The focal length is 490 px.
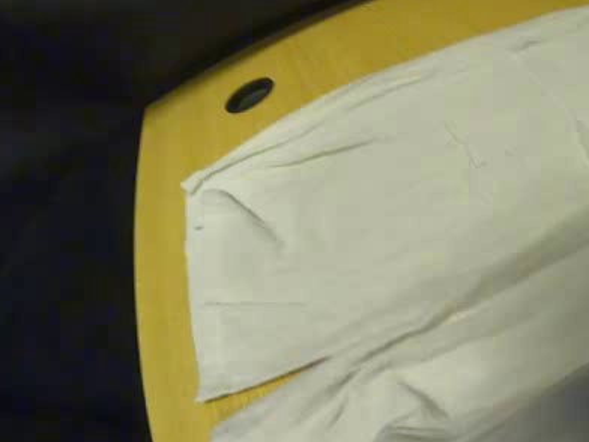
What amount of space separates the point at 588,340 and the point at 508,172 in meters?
0.123

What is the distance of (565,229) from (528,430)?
11.9 cm

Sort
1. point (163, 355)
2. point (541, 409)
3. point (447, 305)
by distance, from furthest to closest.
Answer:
point (163, 355)
point (447, 305)
point (541, 409)

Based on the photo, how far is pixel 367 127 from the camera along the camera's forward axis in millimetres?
342

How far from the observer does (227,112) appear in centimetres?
47.9

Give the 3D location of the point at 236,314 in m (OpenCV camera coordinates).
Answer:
(-0.037, 0.064, 0.293)

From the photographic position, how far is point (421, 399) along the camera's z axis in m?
0.197

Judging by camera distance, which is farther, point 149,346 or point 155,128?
point 155,128

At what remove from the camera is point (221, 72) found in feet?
1.840

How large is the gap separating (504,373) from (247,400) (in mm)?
142

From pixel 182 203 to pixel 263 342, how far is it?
0.606 ft

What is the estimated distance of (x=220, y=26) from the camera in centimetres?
53.2

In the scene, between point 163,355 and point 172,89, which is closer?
point 163,355

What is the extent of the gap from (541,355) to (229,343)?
180 mm

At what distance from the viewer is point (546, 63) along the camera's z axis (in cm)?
30.5

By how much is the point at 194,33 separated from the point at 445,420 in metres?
0.532

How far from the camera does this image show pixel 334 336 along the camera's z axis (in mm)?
247

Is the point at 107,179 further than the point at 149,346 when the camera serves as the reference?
Yes

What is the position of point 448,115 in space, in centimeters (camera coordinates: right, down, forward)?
(9.9, -8.5, 31.1)

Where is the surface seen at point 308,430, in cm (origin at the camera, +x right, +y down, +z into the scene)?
(0.3, 11.5, 21.6)

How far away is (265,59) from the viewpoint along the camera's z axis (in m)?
0.527

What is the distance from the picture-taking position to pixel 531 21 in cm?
34.9

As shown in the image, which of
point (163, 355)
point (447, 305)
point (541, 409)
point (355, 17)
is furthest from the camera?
point (355, 17)
